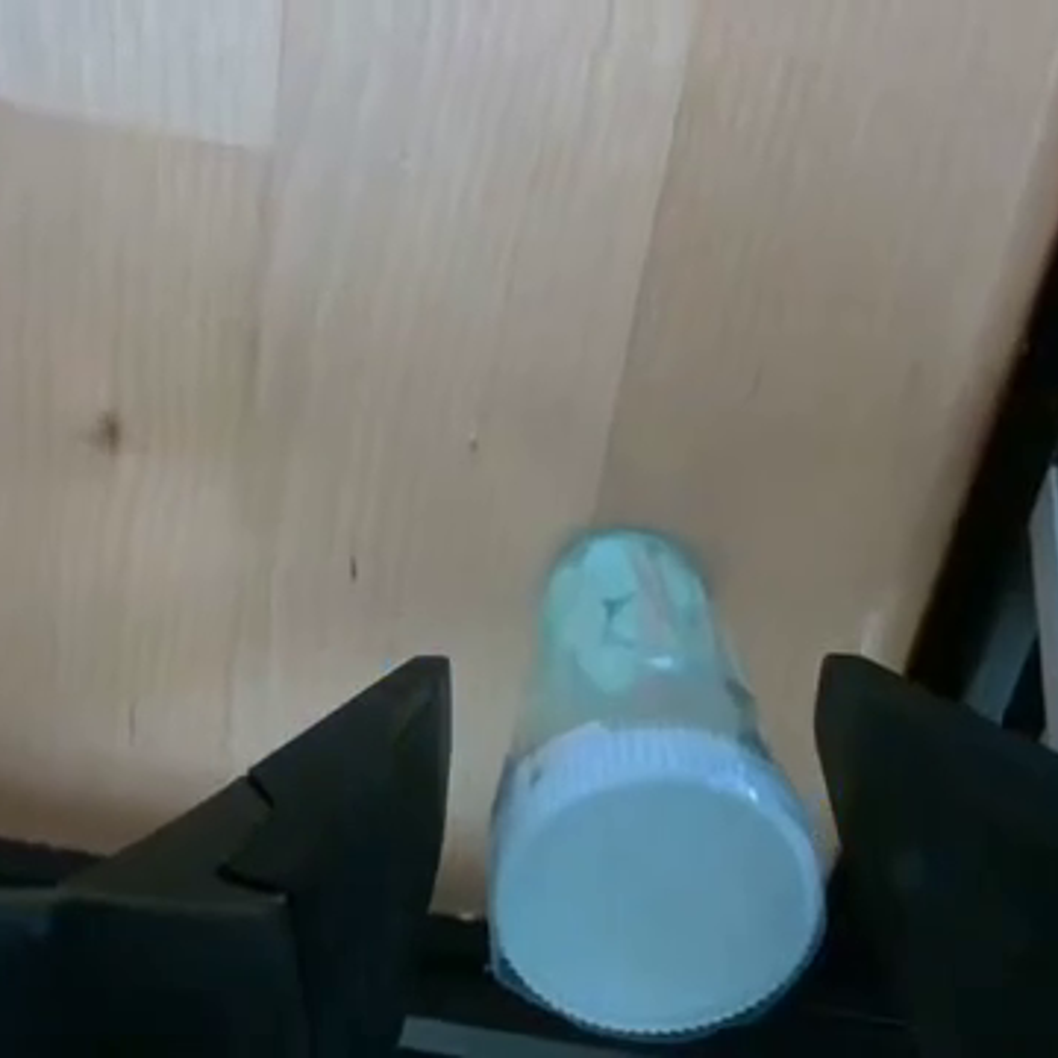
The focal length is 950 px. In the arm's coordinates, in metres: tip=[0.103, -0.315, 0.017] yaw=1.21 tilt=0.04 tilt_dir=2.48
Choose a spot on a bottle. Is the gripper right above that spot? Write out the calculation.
Bottle: pixel (639, 809)
Where the gripper would land: (628, 703)
Error right in the picture ≈ -0.003 m
Error up in the picture ≈ 0.010 m (measured parallel to the ground, though from here the point appears below the landing spot)
Picture right, in the arm's axes = (cos(yaw), sin(yaw)) = (cos(1.21), sin(1.21)) = (0.353, 0.936)
Picture up, in the arm's axes = (-sin(yaw), cos(yaw)) = (-0.936, 0.353)
Move = error right × picture right + error up × picture up = -0.003 × (0.353, 0.936) + 0.010 × (-0.936, 0.353) = (-0.010, 0.001) m
Target = tip + move = (0.103, -0.315) + (-0.010, 0.001) = (0.093, -0.314) m
Distance to move = √((-0.010)² + 0.001²) = 0.010 m
Lined up (within 0.02 m)? 0.010 < 0.02, so yes
